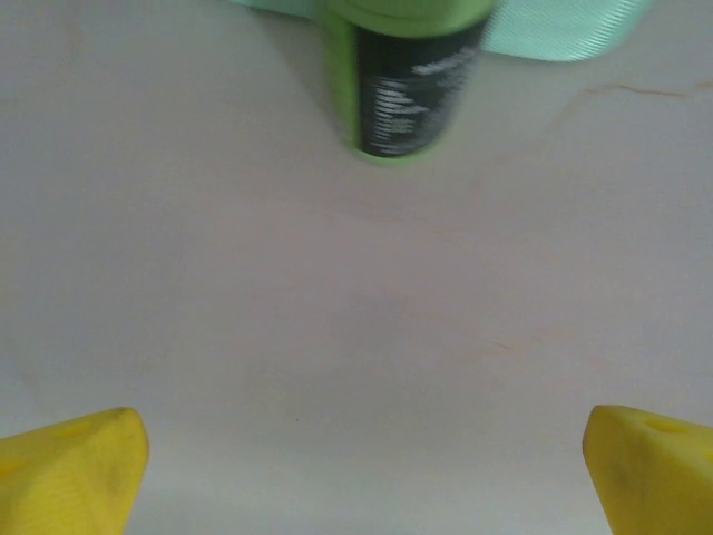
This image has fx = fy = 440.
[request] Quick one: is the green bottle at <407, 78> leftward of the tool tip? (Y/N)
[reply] N.
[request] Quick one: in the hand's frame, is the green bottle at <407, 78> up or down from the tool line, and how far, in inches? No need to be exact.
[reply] Up by 3 in.
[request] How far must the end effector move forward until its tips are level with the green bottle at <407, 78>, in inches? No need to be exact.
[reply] About 2 in.
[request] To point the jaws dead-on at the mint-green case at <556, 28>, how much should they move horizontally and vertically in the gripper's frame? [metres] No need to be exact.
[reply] Right by 0.07 m, up by 0.08 m.
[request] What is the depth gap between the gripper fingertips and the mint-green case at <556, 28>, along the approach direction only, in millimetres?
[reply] About 109 mm.
